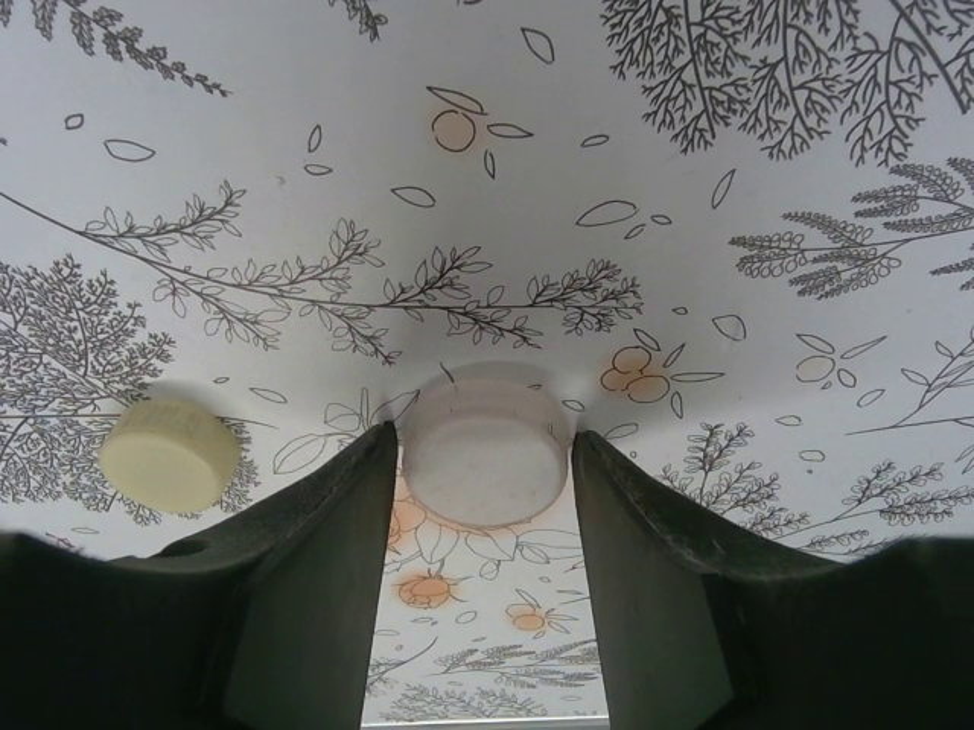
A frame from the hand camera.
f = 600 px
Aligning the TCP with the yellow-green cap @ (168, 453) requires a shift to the left.
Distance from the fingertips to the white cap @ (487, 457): 1.0 cm.
